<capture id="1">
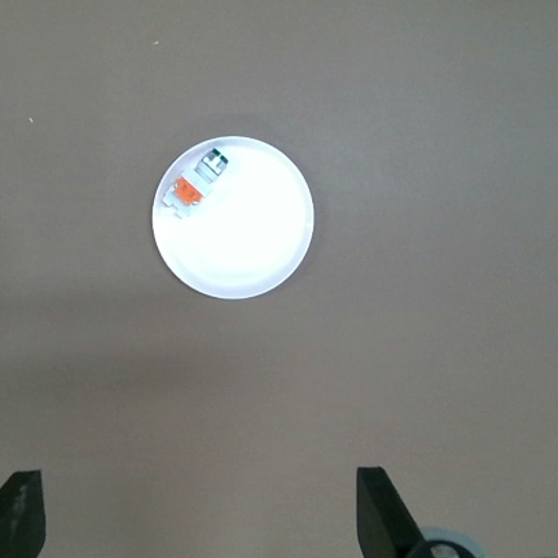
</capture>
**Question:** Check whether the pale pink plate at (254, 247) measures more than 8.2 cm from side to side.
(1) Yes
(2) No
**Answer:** 1

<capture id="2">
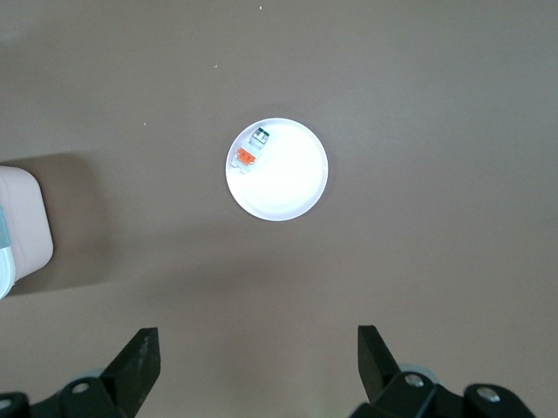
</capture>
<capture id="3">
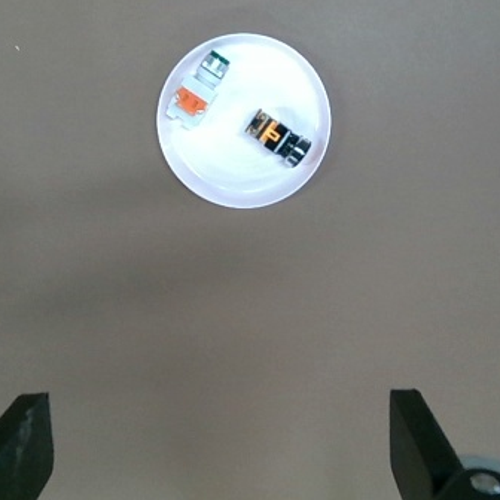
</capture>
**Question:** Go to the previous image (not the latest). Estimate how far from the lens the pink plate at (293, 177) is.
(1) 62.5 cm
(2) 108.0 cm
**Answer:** 1

